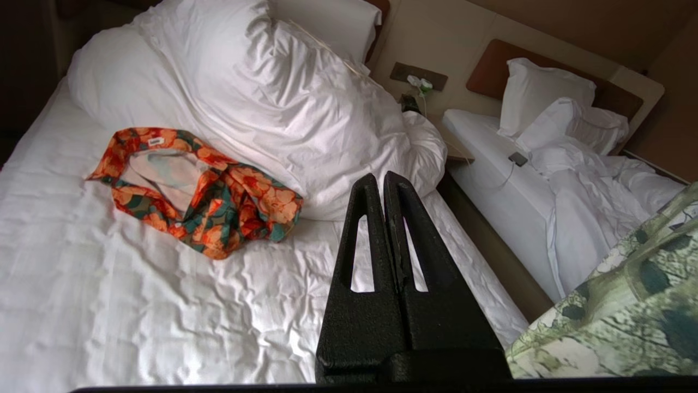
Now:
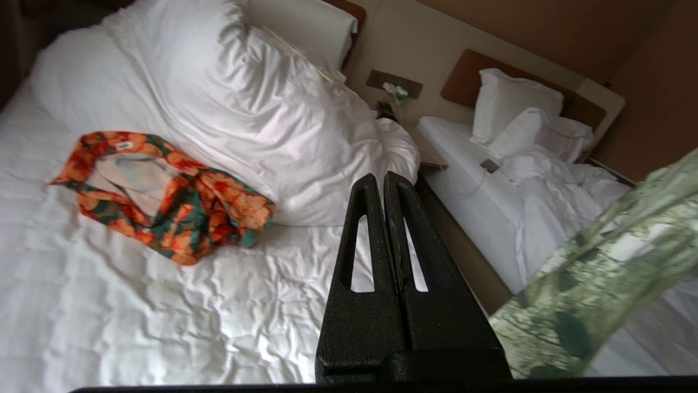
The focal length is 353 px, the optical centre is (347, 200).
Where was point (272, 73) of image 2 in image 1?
[299, 67]
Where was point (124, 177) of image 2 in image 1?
[156, 172]
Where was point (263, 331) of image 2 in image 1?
[293, 326]
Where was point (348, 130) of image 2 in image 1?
[375, 123]
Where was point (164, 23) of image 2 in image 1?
[192, 19]
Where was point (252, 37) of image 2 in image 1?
[279, 30]
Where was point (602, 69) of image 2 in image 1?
[639, 55]
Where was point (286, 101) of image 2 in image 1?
[313, 94]
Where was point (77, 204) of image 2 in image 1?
[113, 199]
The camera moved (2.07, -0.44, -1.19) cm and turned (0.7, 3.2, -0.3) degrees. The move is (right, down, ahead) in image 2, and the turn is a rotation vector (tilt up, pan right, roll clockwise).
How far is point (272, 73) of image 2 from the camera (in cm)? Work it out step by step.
Same point in image 1: (299, 67)
Lens distortion: small
With the camera's turn undone = (299, 67) rotated by (-0.7, -3.2, 0.3) degrees = (280, 70)
Shift in x = 280 - 272 = 8 px, too small to triangulate
Estimated depth ~ 84.4 cm
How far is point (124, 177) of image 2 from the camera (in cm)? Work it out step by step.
Same point in image 1: (156, 172)
Lens distortion: small
With the camera's turn undone = (156, 172) rotated by (-0.7, -3.2, 0.3) degrees = (130, 174)
Shift in x = 130 - 124 = 6 px, too small to triangulate
Estimated depth ~ 75.9 cm
